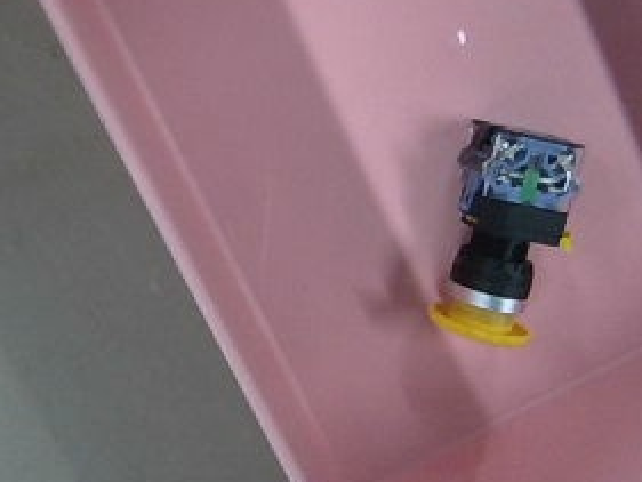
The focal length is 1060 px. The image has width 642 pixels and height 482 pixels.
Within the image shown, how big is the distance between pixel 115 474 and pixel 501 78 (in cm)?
21.5

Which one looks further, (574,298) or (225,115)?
(574,298)

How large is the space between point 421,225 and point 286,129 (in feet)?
0.214

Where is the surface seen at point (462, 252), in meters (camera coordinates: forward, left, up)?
(0.401, -0.051, -0.004)

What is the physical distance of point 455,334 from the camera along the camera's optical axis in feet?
1.414

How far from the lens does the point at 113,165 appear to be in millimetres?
389

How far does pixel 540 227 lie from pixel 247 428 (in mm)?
137

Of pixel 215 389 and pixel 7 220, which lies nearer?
pixel 7 220

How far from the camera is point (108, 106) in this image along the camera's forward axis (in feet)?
0.935

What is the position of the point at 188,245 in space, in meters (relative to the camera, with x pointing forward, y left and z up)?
(0.321, 0.040, -0.001)

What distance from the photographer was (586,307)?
1.441ft

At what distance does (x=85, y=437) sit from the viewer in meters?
0.416

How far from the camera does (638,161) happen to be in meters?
0.426

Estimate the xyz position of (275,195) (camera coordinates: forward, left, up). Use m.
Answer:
(0.402, 0.017, 0.017)

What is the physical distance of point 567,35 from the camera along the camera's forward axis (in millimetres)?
408

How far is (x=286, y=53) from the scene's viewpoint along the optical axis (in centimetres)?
38.8

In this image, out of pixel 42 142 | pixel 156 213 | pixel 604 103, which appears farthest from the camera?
pixel 604 103

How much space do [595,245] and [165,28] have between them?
0.617 feet

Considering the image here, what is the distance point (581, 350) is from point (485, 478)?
66mm

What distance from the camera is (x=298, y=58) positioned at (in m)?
0.390

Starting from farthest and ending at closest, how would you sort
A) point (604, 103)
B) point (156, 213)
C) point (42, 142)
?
1. point (604, 103)
2. point (42, 142)
3. point (156, 213)

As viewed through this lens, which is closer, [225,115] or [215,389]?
[225,115]

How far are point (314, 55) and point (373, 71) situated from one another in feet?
0.077
